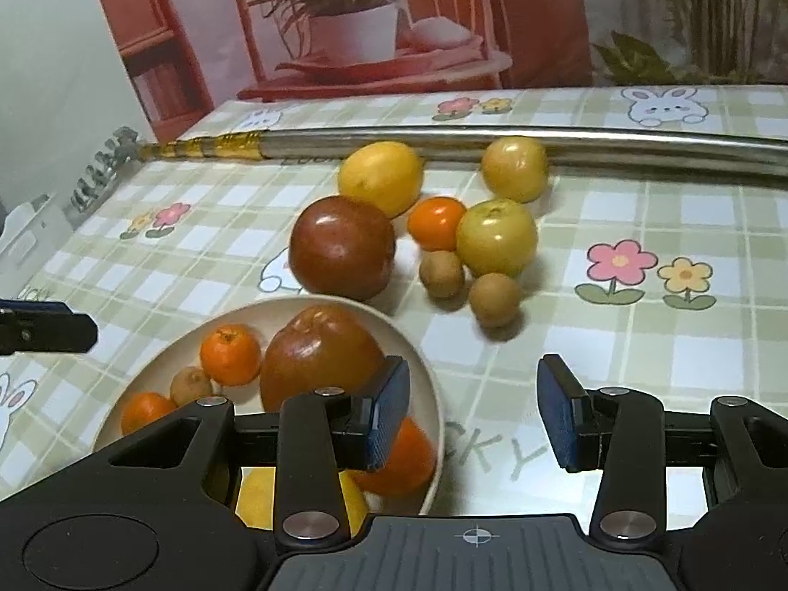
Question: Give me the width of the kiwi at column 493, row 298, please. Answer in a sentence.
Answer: I'd say 27 millimetres.

